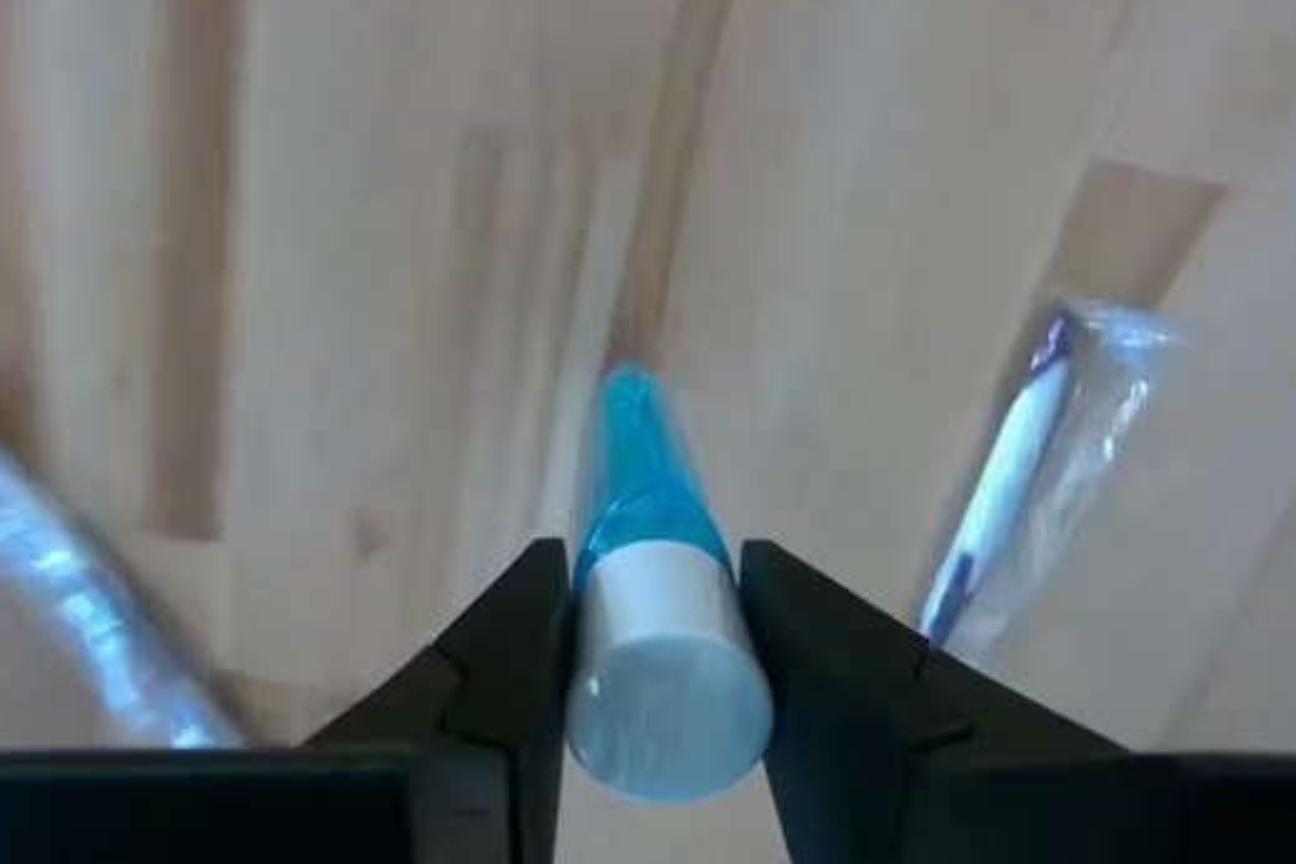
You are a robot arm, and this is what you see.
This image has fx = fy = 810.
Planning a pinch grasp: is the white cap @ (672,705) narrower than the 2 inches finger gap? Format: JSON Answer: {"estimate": true}
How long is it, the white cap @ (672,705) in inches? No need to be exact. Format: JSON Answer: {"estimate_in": 1}
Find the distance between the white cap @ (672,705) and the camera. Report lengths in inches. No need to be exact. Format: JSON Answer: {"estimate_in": 3}
